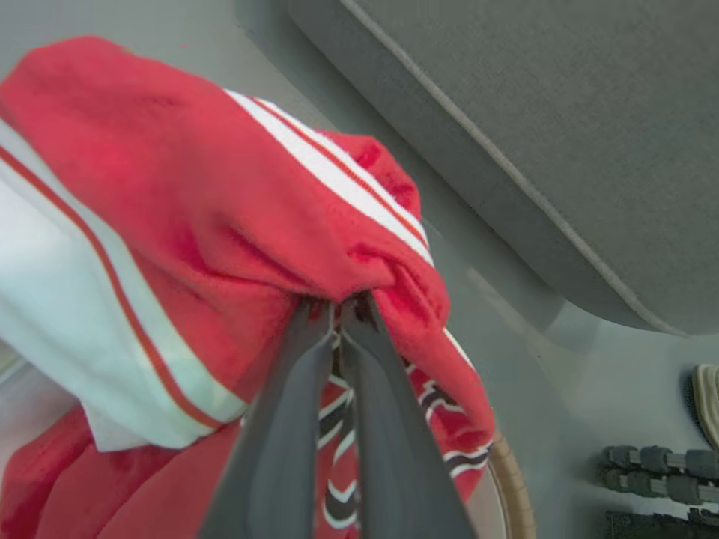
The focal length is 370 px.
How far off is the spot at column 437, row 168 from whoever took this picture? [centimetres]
Around 35 centimetres.
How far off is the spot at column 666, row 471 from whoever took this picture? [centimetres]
Around 31 centimetres.
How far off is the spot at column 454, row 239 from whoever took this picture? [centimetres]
Around 42 centimetres.
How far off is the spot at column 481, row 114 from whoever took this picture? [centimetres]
Around 28 centimetres.
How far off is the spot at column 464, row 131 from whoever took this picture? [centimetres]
Around 30 centimetres.
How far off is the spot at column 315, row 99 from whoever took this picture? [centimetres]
Around 39 centimetres.
